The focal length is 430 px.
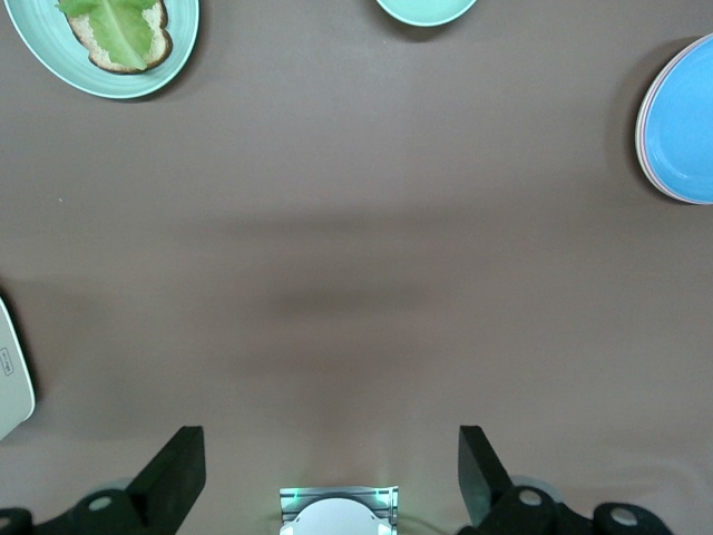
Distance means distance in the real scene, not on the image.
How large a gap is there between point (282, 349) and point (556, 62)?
1.673 feet

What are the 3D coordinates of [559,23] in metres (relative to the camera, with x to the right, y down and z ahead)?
(0.231, -0.287, 0.495)

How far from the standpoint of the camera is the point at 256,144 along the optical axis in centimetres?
52.8

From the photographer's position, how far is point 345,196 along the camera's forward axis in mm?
551

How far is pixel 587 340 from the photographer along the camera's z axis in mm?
631

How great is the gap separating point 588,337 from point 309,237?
430 millimetres

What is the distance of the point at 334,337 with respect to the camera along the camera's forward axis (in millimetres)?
615

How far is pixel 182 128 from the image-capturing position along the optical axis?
0.520 metres

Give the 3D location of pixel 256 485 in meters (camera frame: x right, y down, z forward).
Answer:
(-0.168, 0.347, 0.699)

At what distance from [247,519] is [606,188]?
2.468 feet

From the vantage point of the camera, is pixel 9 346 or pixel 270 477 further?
pixel 270 477

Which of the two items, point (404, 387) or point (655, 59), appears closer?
point (655, 59)

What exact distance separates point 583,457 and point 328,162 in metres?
0.620

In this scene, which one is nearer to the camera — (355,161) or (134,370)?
(355,161)

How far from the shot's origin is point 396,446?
2.234 feet

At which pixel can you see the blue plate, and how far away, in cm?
(682, 117), 51.9 cm

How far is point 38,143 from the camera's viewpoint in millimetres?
520

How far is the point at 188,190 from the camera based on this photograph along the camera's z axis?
0.544 metres
